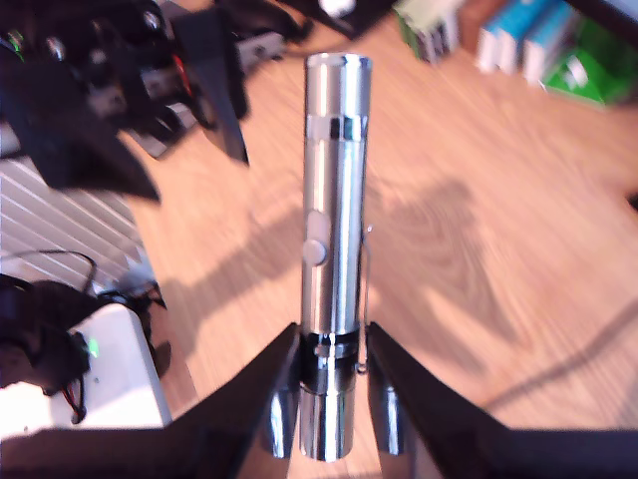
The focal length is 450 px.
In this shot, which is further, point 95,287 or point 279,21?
point 95,287

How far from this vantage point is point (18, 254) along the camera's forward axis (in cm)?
114.7

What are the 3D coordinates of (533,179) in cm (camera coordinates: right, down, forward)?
(20.7, -6.0, 45.1)

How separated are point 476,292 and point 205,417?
0.371 m

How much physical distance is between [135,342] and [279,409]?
467mm

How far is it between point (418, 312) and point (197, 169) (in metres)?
0.363

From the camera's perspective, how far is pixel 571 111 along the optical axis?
1.552 feet

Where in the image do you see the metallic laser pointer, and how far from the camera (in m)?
(337, 239), 0.109 m

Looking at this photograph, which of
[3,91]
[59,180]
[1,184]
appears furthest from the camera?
[1,184]

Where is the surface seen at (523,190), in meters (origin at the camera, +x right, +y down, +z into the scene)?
(0.196, -0.049, 0.449)

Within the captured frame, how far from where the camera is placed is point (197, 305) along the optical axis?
510 millimetres

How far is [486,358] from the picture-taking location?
1.267 feet

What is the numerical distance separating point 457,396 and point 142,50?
21.6cm

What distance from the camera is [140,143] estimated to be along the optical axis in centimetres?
66.2

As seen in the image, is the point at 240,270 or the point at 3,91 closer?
the point at 3,91

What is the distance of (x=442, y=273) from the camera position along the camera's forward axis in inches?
17.13

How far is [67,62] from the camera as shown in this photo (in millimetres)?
212

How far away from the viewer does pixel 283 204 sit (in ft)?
1.770
